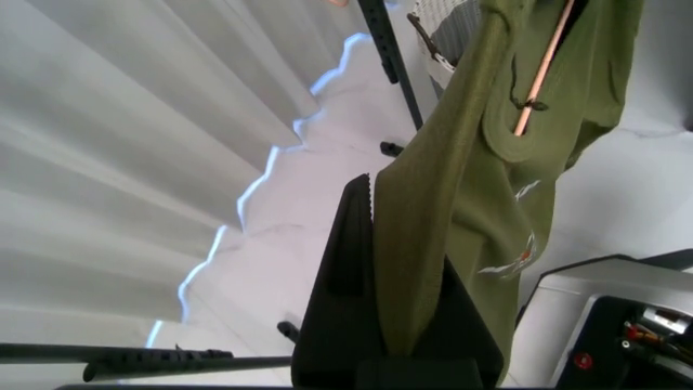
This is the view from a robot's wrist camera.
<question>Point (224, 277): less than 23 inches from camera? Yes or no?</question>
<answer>No</answer>
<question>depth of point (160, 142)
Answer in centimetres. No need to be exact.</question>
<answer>About 109 centimetres.</answer>
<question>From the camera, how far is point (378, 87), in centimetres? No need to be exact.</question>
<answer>About 143 centimetres.</answer>
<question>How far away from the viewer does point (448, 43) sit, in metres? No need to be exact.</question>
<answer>It's 1.10 metres away.</answer>
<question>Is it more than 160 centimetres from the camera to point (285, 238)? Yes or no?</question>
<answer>No</answer>
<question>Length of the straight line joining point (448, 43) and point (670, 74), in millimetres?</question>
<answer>Estimated: 654 millimetres.</answer>
